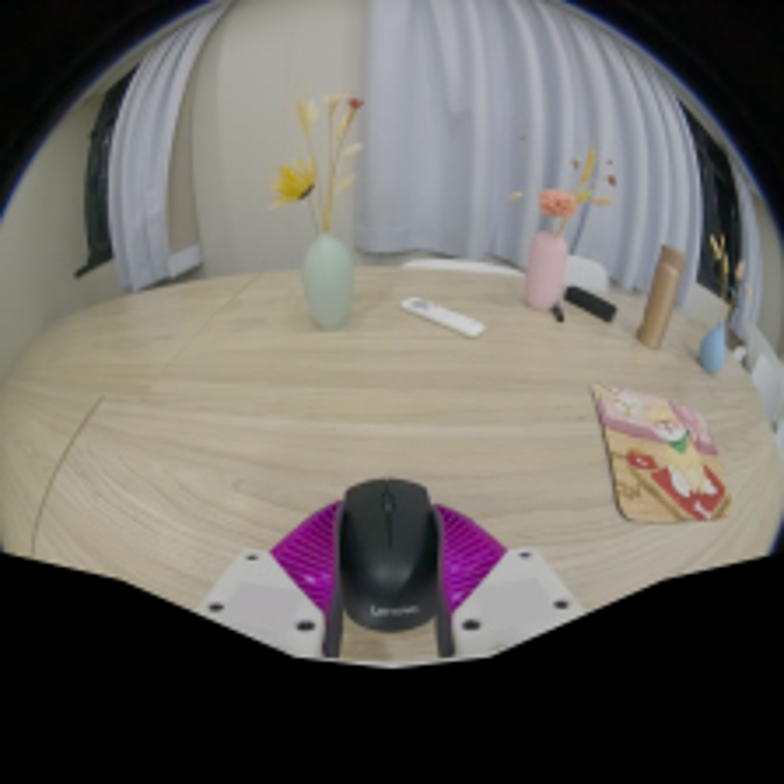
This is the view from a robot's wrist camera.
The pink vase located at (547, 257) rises 5.5 inches from the table.
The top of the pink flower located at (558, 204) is 9.0 inches above the table.
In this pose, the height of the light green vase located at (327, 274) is 4.9 inches.
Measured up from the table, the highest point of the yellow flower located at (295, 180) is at 9.2 inches.
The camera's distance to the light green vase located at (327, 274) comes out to 14.4 inches.
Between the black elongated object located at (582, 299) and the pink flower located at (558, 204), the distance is 9.8 inches.
